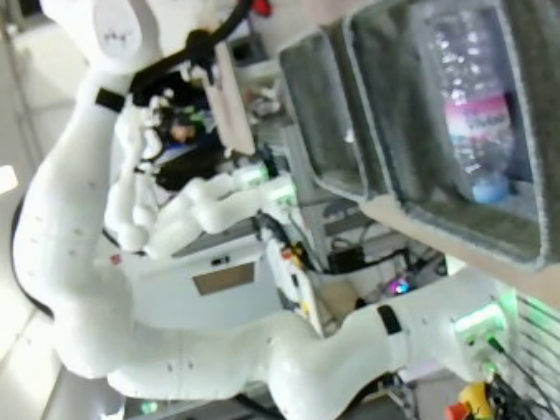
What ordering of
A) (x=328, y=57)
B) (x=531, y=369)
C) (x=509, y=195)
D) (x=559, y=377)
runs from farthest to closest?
1. (x=328, y=57)
2. (x=531, y=369)
3. (x=559, y=377)
4. (x=509, y=195)

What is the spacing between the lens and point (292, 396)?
2.697 feet

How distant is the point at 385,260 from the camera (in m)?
2.523

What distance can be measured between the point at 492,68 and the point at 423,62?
12.0cm

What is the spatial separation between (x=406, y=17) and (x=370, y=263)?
6.433 feet

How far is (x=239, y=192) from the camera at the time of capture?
8.537 feet

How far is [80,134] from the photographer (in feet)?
2.249

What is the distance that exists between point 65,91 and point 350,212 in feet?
13.842

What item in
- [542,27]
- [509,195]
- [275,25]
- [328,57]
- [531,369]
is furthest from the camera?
[275,25]

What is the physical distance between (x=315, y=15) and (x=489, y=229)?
24.04 inches

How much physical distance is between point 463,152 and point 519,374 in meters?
0.527

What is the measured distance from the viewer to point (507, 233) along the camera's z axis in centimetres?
47.9

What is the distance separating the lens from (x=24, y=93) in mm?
5770

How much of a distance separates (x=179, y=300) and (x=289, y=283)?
5.252 feet

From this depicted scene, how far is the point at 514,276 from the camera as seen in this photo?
57.9cm

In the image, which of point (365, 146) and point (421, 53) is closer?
point (421, 53)

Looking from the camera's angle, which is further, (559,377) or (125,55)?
(559,377)

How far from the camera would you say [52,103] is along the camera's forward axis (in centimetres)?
579.3

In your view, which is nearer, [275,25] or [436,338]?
[436,338]

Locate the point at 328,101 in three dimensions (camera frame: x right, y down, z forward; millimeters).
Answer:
(79, -176, 968)

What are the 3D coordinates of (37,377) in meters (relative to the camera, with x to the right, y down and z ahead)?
(-1.664, 1.117, 3.785)

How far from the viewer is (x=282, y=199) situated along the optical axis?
2.366 meters

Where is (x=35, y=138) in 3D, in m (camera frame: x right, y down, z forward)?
(-2.484, -0.783, 5.832)
